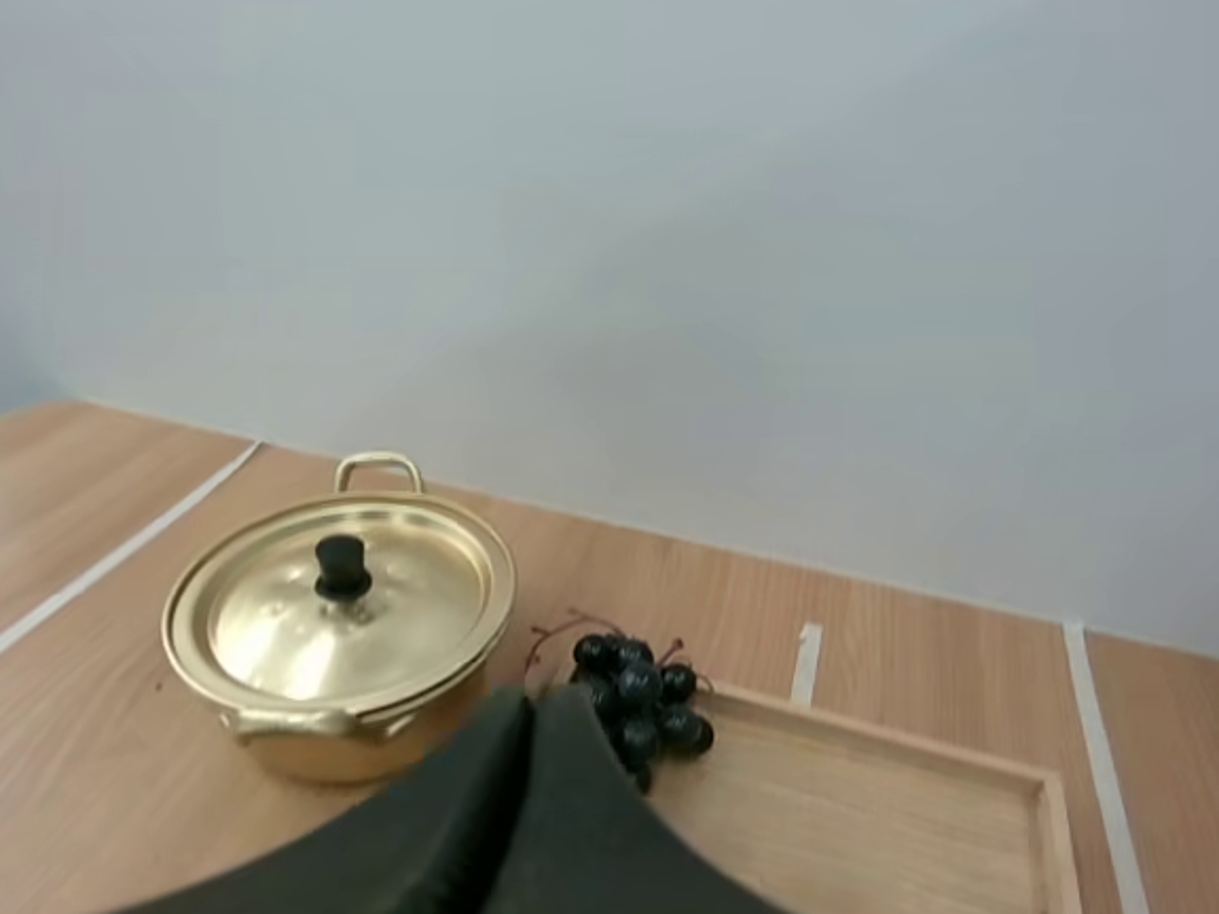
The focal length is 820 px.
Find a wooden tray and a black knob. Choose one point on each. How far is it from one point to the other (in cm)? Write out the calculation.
Wooden tray: at (919, 851), depth ≈ 38.6 cm
Black knob: at (341, 582), depth ≈ 40.3 cm
Difference across the image ≈ 30.6 cm
Depth difference = 40.3 − 38.6 = 1.7 cm
Distance = √(difference across the image² + depth difference²) = √(30.6² + 1.7²) = 30.6 cm
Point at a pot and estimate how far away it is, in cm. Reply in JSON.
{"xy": [337, 629], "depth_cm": 39.1}
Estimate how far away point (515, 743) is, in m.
0.097
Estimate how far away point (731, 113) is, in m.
0.425
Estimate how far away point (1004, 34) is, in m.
0.373
